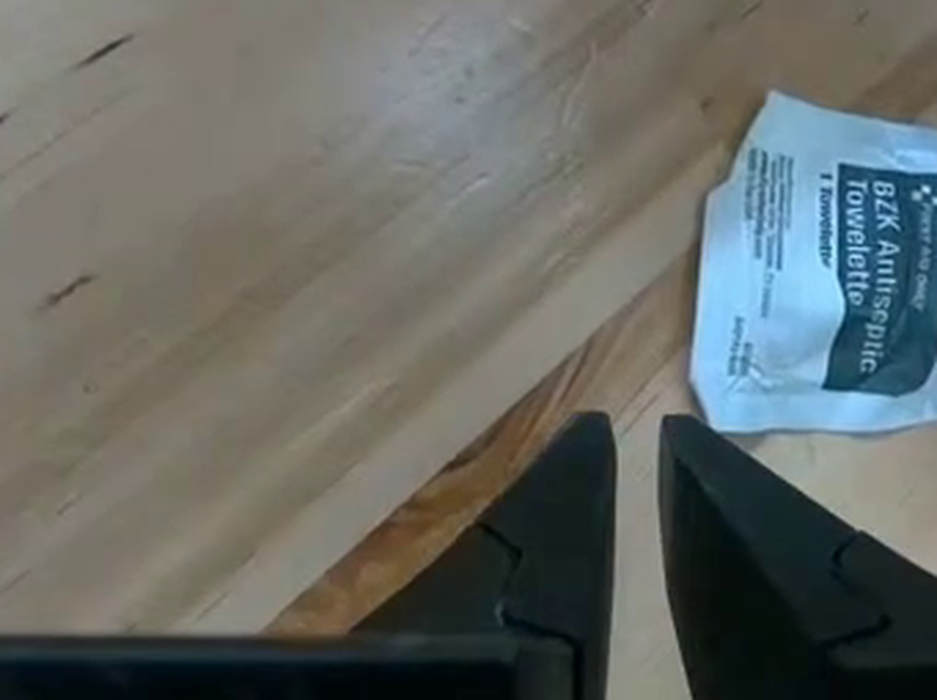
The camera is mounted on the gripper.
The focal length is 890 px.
wrist frame vert delta from the gripper axis to the white packet at (833,215) (centimetres; use signs: + is up) ... 2
gripper advance to level with the white packet at (833,215) (centimetres) ... 4
the white packet at (833,215) lateral position vs fingertips (centimetres; count right as positive) ... 3
